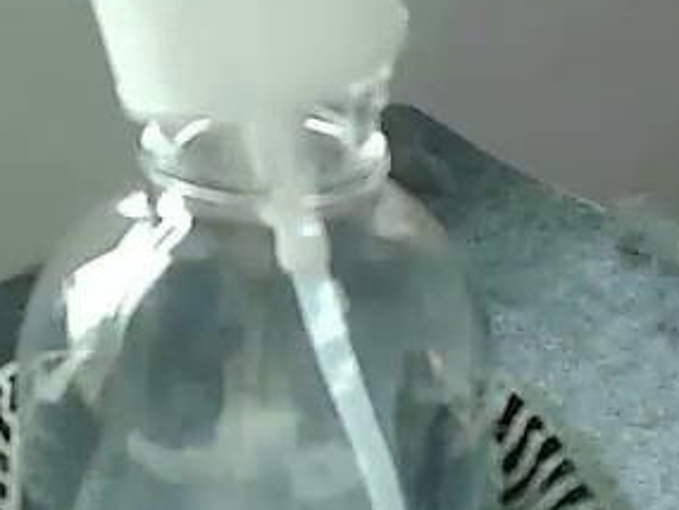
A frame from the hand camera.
range to the surface at (58, 132) (centimeters): 46.1
real distance the surface at (634, 203) to the surface at (96, 120) (centimeters): 23.9
measured distance the surface at (665, 125) to the surface at (58, 132) (centimeters): 46.2
the surface at (587, 27) range from camera (centimeters): 65.5
the surface at (418, 122) observed depth (centimeters): 56.7
larger camera distance the surface at (634, 203) or the surface at (491, 56): surface at (491, 56)
the surface at (665, 125) z distance from camera (centimeters): 76.2
d(the surface at (587, 27), the surface at (418, 122)) (centimeters): 15.4
